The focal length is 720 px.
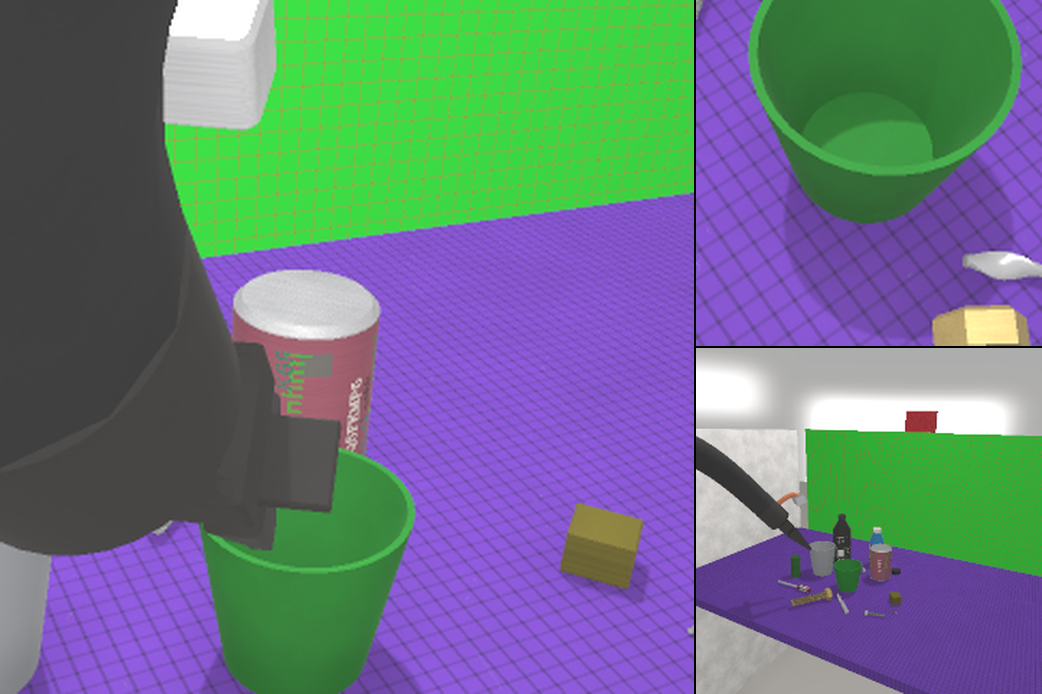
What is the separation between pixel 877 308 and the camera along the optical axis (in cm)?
28.7

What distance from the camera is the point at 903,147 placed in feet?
1.03

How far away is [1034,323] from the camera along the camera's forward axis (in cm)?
29.1

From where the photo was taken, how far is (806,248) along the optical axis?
29.5cm
